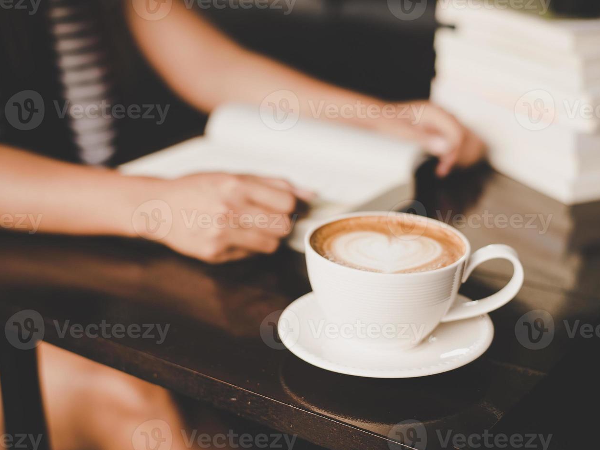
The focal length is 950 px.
> What's the distance from my viewpoint to the white coffee cup at (x=403, y=292)?
~54cm
> What's the distance from my viewpoint to the open book at (x=297, y=160)?
~86cm
> What's the distance from my viewpoint to the white saucer at (x=382, y=362)?
~56cm
> Let me know the length of the white coffee cup at (x=403, y=292).
~12cm
> Guess the length of the white saucer at (x=382, y=362).
~12cm
